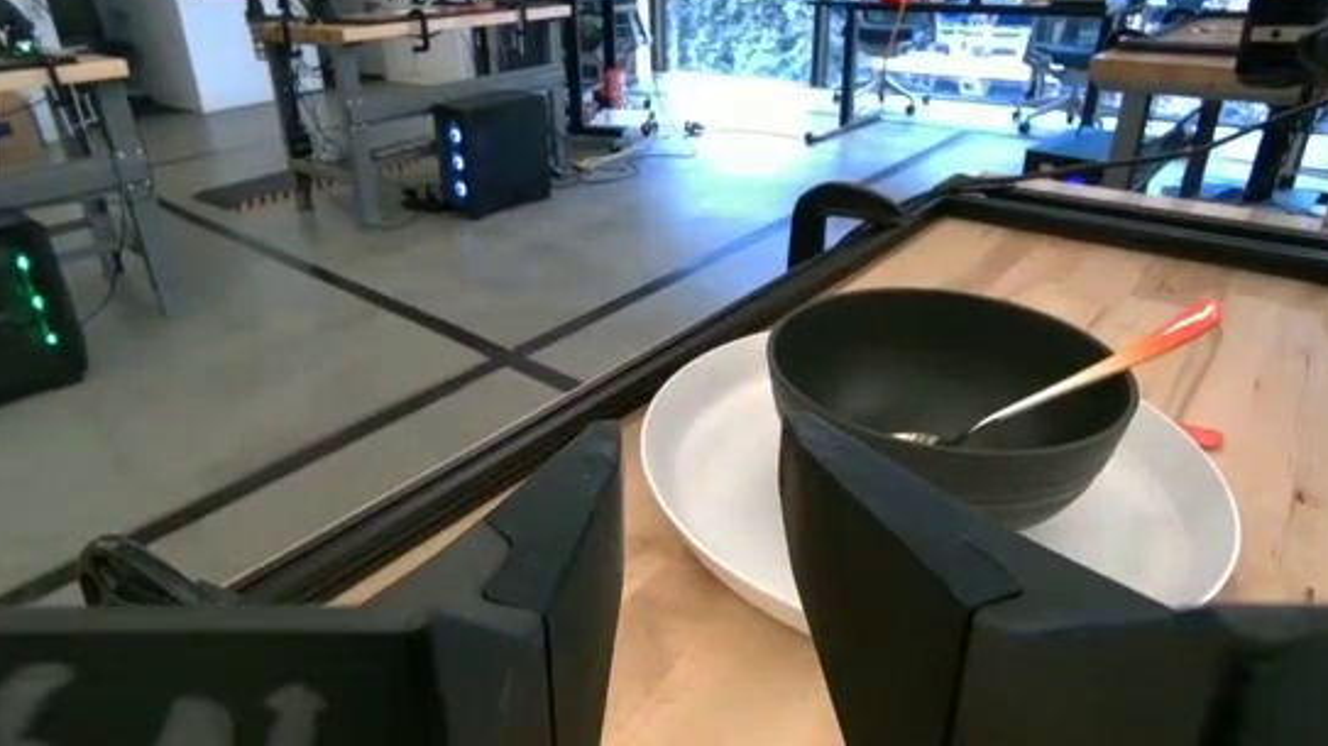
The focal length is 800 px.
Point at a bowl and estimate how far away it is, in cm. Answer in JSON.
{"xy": [896, 358], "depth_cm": 39.0}
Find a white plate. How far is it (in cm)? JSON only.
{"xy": [1150, 524], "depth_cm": 33.8}
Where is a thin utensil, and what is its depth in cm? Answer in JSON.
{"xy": [1043, 395], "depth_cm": 33.7}
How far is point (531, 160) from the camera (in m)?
3.438
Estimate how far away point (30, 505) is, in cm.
169.4
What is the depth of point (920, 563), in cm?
6.6
